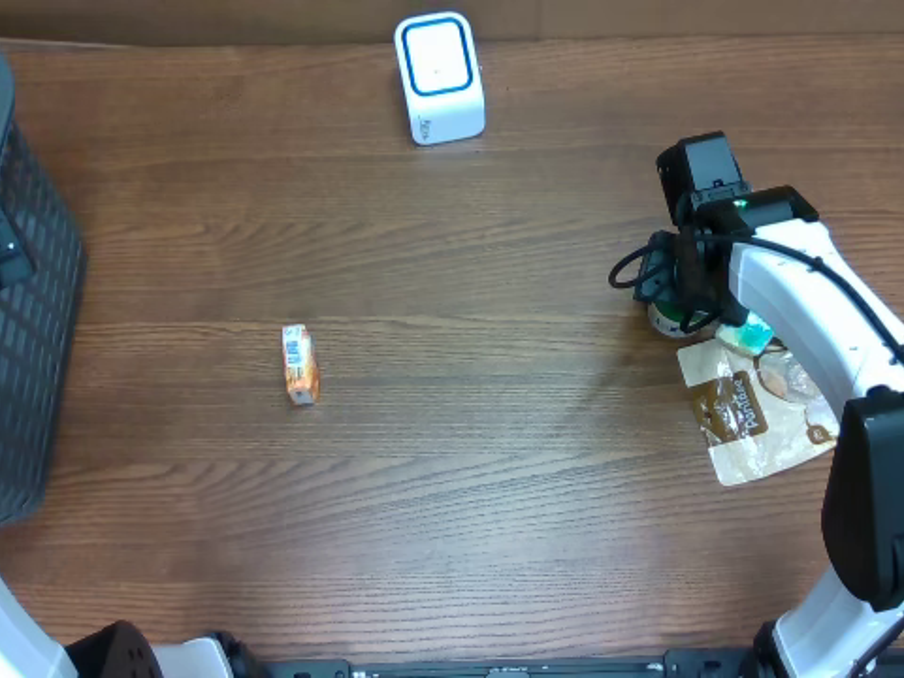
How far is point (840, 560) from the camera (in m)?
0.512
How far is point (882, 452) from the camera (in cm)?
45.1
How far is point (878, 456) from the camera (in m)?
0.451
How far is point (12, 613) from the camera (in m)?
0.390
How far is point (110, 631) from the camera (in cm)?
44.8
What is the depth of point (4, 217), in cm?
52.3
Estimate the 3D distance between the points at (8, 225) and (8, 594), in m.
0.237
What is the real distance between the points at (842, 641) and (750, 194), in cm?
32.1
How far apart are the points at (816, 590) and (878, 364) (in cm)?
20.3
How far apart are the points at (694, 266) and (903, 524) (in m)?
0.251
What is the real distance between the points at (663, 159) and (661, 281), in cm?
12.9
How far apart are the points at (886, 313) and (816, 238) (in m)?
0.086
